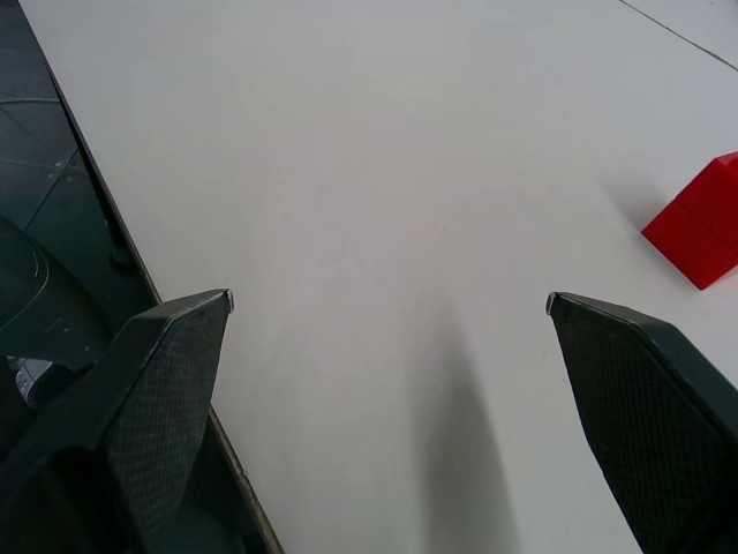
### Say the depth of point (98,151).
Roughly 16.1 centimeters.

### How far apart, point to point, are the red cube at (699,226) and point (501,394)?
Straight line: 9.9 centimeters.

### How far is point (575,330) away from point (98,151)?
Best guess: 16.3 centimeters.

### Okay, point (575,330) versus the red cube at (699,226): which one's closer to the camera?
Point (575,330), it seems.

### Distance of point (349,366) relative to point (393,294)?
Roughly 2.8 centimeters in a straight line.

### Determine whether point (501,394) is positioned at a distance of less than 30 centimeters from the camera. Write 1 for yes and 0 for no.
1

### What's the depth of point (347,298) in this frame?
About 13.7 centimeters from the camera.

